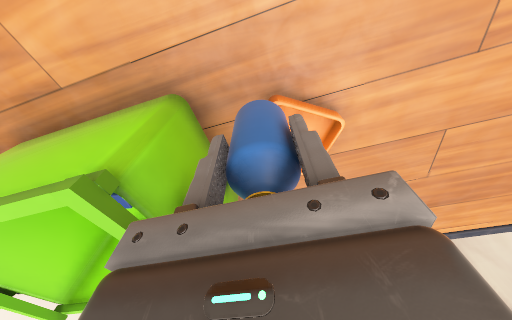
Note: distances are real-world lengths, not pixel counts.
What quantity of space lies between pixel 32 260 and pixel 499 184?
3.040 feet

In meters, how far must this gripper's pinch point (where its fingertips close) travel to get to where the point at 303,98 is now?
0.159

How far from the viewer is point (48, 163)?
0.176 metres

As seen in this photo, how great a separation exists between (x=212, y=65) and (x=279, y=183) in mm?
210

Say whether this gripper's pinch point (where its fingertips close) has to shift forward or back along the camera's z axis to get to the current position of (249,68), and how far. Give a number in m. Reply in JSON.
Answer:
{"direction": "forward", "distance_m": 0.096}

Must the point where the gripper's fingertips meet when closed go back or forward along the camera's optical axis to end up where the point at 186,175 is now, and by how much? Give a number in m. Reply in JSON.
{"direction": "forward", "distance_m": 0.073}

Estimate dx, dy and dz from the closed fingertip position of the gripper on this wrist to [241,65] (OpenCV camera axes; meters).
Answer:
(-0.021, -0.108, 0.094)

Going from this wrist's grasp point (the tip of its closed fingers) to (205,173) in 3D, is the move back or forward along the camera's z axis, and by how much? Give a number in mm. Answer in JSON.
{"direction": "back", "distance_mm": 38}

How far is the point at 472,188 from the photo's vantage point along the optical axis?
0.403m

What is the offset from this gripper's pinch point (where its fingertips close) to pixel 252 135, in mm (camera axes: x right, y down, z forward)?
(-4, 4, -28)

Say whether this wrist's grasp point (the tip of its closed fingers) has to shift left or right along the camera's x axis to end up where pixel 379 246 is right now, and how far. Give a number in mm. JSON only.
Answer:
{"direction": "right", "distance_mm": 30}

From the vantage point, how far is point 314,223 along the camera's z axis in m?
0.056

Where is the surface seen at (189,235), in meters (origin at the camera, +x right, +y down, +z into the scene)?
(-0.025, 0.028, 0.067)

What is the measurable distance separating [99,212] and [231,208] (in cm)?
10.2

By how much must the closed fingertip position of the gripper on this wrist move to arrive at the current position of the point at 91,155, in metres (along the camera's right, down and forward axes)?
(-0.144, 0.017, 0.003)

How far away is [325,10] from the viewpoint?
0.691ft

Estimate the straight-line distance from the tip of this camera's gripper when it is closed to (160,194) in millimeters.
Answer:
112

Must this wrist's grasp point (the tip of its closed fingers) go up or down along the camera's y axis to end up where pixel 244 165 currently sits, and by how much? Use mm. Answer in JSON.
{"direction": "down", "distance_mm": 25}

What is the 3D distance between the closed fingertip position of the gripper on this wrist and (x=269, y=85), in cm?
14.2

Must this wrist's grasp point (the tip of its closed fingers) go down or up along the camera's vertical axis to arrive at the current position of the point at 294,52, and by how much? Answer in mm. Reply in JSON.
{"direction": "up", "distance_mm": 120}
